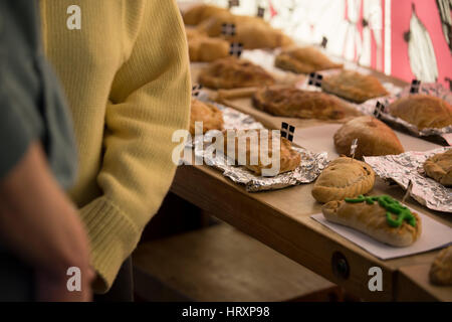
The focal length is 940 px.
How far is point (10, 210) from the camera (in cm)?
102.8
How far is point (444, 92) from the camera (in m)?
2.192
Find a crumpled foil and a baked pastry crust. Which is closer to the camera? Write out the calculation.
Crumpled foil: pixel (247, 175), depth ≈ 174.7 cm
Baked pastry crust: pixel (300, 104), depth ≈ 213.4 cm
Comparison: 174.7 < 213.4
Closer to the camera: crumpled foil
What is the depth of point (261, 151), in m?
1.788
